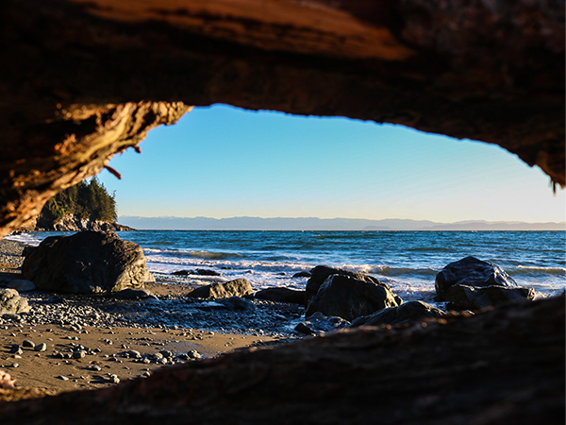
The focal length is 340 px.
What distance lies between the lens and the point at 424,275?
15.7 meters

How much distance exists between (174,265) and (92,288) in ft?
33.6

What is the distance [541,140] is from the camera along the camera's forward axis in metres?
1.93

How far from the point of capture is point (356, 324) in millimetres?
6469

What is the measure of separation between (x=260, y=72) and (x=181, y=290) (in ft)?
35.4

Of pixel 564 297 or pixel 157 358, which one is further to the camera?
pixel 157 358

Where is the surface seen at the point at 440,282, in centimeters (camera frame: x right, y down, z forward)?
(493, 221, 1076)

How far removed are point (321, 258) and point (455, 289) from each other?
15.2 m

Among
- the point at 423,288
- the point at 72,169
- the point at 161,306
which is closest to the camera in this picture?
the point at 72,169

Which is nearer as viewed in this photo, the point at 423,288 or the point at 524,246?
the point at 423,288

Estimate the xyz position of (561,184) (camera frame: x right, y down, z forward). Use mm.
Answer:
(1663, -166, 2045)

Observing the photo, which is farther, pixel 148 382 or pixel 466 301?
pixel 466 301

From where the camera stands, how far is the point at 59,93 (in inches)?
72.7

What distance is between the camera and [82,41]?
159 centimetres

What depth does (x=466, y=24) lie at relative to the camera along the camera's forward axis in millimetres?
1450

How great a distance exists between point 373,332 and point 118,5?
6.58 ft

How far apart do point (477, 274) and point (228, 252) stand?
2050cm

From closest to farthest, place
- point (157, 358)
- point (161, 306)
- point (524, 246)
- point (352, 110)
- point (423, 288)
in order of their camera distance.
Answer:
point (352, 110) → point (157, 358) → point (161, 306) → point (423, 288) → point (524, 246)

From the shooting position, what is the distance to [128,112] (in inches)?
89.6

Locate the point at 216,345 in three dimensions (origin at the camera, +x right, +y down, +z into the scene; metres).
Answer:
(-1.16, 2.31, 5.98)

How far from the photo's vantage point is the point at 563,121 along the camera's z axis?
1.78 metres

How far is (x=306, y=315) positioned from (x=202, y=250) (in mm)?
23400

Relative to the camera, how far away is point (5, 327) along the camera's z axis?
566cm
